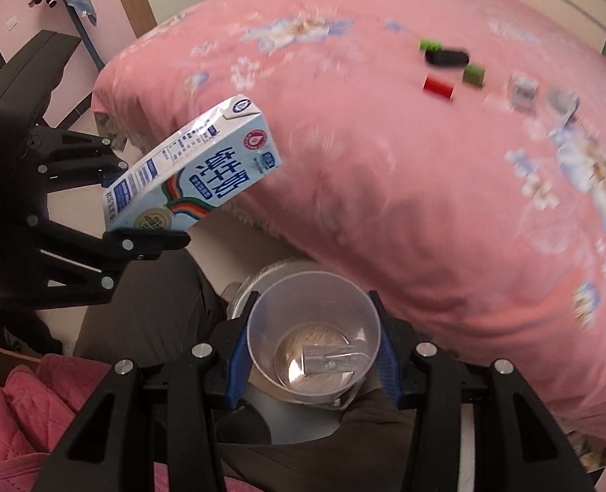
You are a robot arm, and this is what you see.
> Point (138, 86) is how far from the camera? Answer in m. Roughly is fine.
approximately 0.41 m
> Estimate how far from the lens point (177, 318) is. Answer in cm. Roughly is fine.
approximately 35 cm
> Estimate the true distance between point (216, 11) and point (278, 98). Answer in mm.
approximately 651 mm
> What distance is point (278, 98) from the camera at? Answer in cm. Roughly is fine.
approximately 30 cm
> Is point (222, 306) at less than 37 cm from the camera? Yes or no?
no
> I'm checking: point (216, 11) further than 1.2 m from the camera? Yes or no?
no
